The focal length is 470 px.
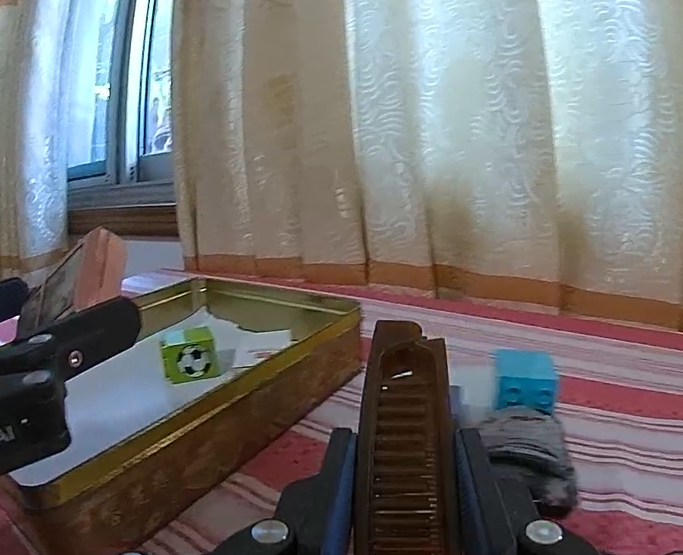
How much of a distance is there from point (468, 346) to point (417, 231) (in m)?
0.19

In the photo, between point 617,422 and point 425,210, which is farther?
point 425,210

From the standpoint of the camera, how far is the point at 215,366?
1.132 feet

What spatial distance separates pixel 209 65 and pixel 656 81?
59.8 centimetres

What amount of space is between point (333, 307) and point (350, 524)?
30.2 centimetres

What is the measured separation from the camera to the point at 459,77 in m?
0.52

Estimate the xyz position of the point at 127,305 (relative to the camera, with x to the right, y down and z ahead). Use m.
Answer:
(-0.077, 0.009, 0.155)

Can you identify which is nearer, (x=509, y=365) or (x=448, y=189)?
(x=509, y=365)

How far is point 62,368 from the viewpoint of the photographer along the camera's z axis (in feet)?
0.39

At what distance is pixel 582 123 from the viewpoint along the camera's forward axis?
18.09 inches

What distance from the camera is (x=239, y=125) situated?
640mm

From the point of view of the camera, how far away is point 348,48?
553 mm

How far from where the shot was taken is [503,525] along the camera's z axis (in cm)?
7.3

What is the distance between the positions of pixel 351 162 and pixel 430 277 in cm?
17.8

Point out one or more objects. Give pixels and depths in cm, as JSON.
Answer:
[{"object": "tin", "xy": [213, 444], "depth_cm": 22.4}, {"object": "blue cube", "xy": [521, 381], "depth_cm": 21.2}, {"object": "green cube", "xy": [189, 358], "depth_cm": 33.5}, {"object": "case", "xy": [91, 263], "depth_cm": 16.1}, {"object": "brown comb", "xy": [408, 499], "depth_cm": 9.8}]

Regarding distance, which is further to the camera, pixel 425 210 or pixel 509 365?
pixel 425 210

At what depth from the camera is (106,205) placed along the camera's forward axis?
933mm

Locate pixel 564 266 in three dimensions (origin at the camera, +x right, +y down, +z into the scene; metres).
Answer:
(0.260, -0.017, 0.506)
